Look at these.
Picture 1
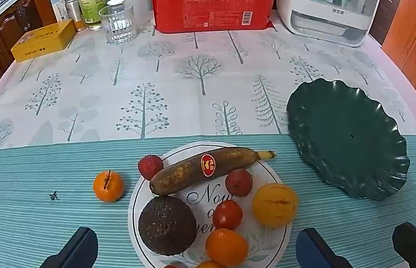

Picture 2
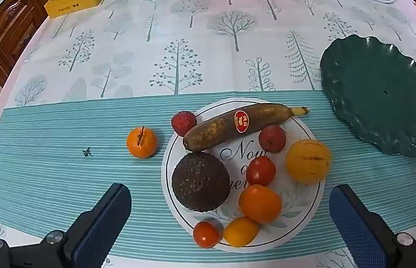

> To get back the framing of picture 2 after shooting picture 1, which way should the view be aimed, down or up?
down
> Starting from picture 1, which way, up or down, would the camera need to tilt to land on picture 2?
down
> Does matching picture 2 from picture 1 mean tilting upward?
no
